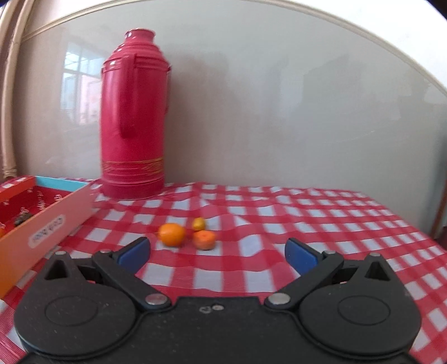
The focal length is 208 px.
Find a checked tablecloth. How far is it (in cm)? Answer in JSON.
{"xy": [321, 218], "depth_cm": 37.6}
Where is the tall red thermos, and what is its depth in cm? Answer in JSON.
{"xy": [132, 118], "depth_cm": 34.9}
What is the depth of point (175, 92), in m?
0.484
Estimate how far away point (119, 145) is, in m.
0.365
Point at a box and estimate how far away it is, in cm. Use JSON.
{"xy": [42, 224], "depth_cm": 19.2}
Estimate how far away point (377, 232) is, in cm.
31.8
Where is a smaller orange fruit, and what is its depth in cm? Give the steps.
Position in the image: (205, 239)
Edge pixels: (192, 240), (217, 240)
Apparent size = 217 - 192 = 25 px
Real size ≈ 3.2 cm
Distance from the camera = focal length * real size / apparent size = 208 * 3.2 / 25 = 26.6 cm
